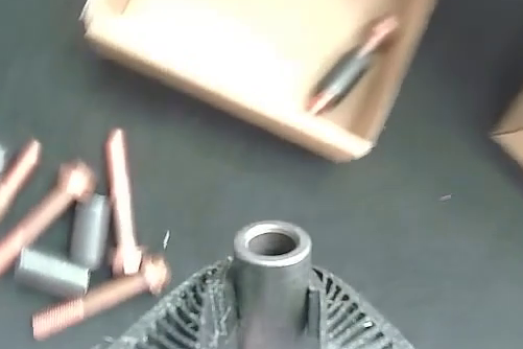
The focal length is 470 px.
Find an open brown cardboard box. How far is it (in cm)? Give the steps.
Pixel: (264, 22)
Edge pixels: (115, 60), (410, 60)
Apparent size = 410 - 115 = 295 px
True size: about 16.8 cm
Depth = focal length * true size / apparent size = 470 * 16.8 / 295 = 26.8 cm
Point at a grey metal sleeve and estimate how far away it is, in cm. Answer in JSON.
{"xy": [271, 305], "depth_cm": 11.9}
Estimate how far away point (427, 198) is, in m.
0.324
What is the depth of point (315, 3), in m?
0.298
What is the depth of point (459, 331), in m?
0.330
